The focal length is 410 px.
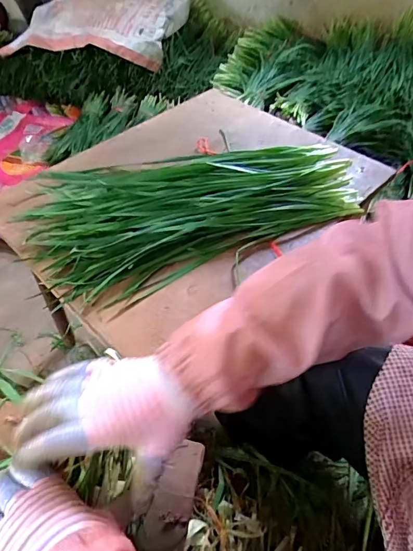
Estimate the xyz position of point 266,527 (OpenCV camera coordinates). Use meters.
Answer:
(0.071, 0.299, 0.483)

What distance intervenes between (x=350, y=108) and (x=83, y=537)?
4.932 ft

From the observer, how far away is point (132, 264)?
1.873 ft

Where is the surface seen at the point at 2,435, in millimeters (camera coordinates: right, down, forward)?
(-242, 189, 482)

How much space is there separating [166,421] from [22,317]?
31.92 inches

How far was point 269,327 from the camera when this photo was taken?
34.6cm

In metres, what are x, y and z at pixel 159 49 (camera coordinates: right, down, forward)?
(-0.195, -0.944, 1.700)

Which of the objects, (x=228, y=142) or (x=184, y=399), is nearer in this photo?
(x=184, y=399)

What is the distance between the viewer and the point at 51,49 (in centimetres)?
175.7

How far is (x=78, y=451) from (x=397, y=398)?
0.32m

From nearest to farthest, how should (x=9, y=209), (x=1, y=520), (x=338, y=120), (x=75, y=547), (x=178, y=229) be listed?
(x=75, y=547) → (x=1, y=520) → (x=178, y=229) → (x=9, y=209) → (x=338, y=120)

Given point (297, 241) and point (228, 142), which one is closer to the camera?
point (297, 241)

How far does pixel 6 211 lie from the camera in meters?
0.68

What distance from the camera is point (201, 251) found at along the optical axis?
23.78 inches

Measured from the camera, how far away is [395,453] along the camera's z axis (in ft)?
1.33

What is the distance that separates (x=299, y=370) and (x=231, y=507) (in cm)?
27.4

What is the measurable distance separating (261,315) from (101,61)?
5.543 feet

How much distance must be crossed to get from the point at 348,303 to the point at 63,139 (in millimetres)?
1471

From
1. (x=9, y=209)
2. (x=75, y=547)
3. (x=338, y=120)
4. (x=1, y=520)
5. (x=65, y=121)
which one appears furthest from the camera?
(x=65, y=121)

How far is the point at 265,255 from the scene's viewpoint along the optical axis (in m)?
0.61

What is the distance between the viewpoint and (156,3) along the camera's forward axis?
5.897 ft

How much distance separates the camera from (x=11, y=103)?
180.3cm

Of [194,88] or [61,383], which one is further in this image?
[194,88]
